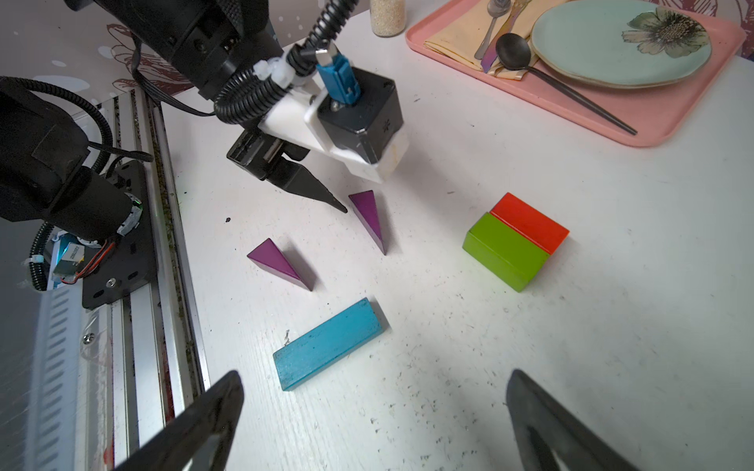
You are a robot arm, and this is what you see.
The blue bar: how far in front of the fingers, along the direction the hand points?
Options: 4 in | 2 in
4 in
does the gripper need to shift left to line up with the blue bar
Options: Yes | No
Yes
